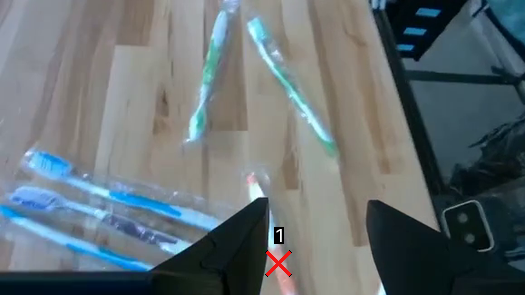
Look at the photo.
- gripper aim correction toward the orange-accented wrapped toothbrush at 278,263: Left by 2.1 cm, down by 10.5 cm
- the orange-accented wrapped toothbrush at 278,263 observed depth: 24.5 cm
